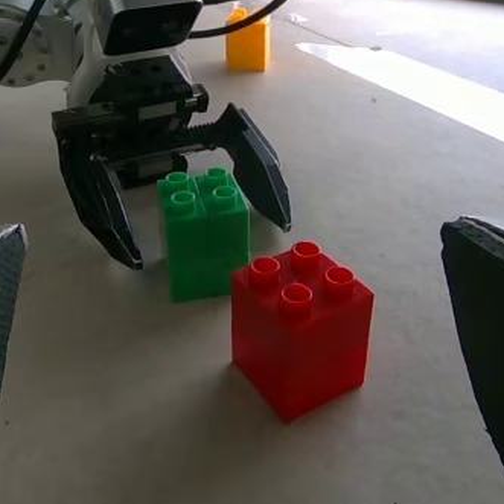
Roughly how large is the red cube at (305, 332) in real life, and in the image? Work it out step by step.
Physical size ≈ 4.5 cm
Edge pixels: (268, 258), (337, 394)
Size in pixels = √((337 - 268)² + (394 - 258)²) = 153 px
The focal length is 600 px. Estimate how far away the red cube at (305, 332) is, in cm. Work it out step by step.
Distance from the camera = focal length · physical size / size in pixels = 600 · 4.5 / 153 = 17.6 cm
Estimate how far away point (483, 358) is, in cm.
8.6
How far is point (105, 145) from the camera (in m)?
0.28
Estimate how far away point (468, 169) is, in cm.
29.6
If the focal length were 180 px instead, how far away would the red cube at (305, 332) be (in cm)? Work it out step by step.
Distance from the camera = focal length · physical size / size in pixels = 180 · 4.5 / 153 = 5.3 cm
